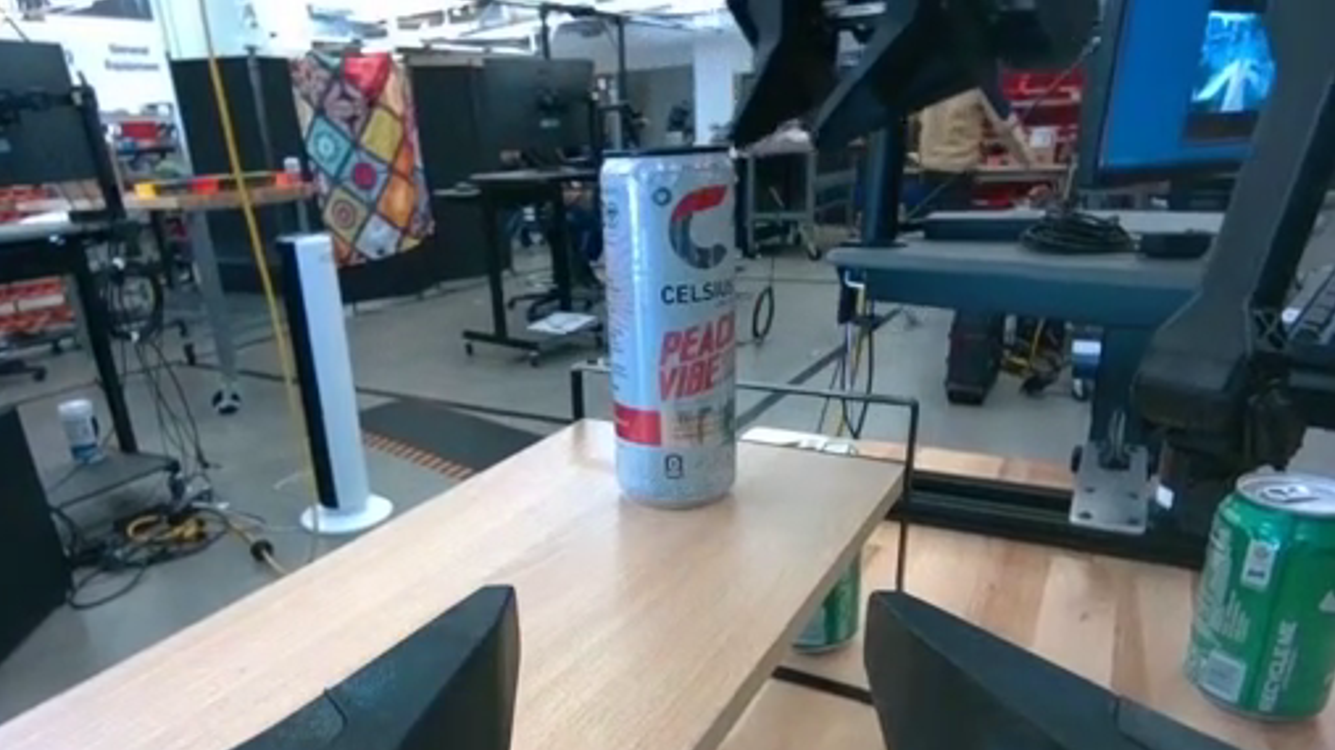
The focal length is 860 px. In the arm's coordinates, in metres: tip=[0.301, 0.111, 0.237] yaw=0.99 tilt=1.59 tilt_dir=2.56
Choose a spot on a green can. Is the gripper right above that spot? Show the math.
Green can: at (1288, 548)
Going straight down, the gripper lands: below the image
Offset right in the image ~ 0.314 m
Offset up in the image ~ 0.282 m
Image right, in the arm's axes = (cos(yaw), sin(yaw)) = (cos(0.99), sin(0.99)) = (0.549, 0.836)
Image up, in the arm's axes = (-sin(yaw), cos(yaw)) = (-0.836, 0.549)
Move = offset right * image right + offset up * image up = 0.314 * (0.549, 0.836) + 0.282 * (-0.836, 0.549) = (-0.063, 0.417) m
Target = tip + move = (0.301, 0.111) + (-0.063, 0.417) = (0.238, 0.528) m
Length of the move = sqrt((-0.063)**2 + 0.417**2) = 0.422 m
Lined up (within 0.02 m)? 0.422 >= 0.02, so no
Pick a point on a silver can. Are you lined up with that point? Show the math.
Silver can: at (670, 227)
Going straight down, the gripper lands: below the image
Offset right in the image ~ 0.013 m
Offset up in the image ~ 0.263 m
Image right, in the arm's axes = (cos(yaw), sin(yaw)) = (cos(0.99), sin(0.99)) = (0.549, 0.836)
Image up, in the arm's axes = (-sin(yaw), cos(yaw)) = (-0.836, 0.549)
Move = offset right * image right + offset up * image up = 0.013 * (0.549, 0.836) + 0.263 * (-0.836, 0.549) = (-0.213, 0.155) m
Target = tip + move = (0.301, 0.111) + (-0.213, 0.155) = (0.088, 0.266) m
Length of the move = sqrt((-0.213)**2 + 0.155**2) = 0.263 m
Lined up (within 0.02 m)? 0.263 >= 0.02, so no
